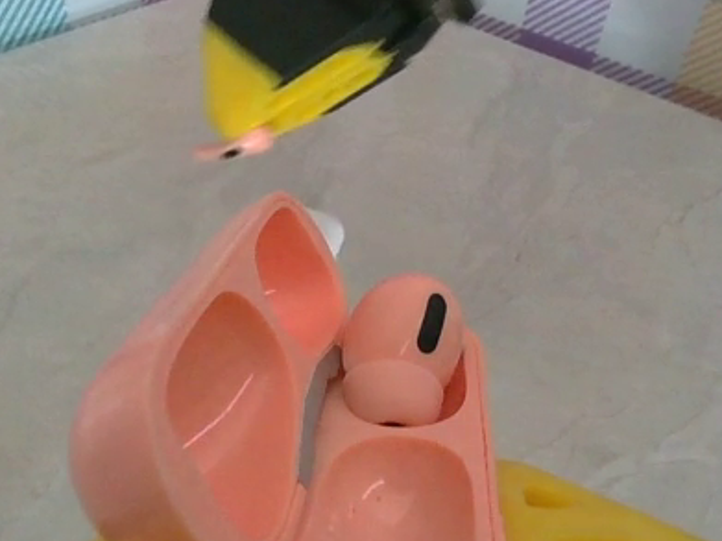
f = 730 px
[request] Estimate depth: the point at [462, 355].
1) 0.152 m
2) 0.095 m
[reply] 2
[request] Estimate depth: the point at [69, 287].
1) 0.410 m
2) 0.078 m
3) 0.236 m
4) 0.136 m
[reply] 1
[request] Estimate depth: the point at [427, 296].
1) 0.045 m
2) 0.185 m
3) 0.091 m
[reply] 3
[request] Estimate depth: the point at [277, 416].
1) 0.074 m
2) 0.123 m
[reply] 1
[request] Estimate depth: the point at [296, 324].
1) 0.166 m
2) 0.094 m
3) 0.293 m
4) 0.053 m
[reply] 2
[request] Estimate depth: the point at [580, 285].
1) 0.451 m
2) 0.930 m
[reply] 1
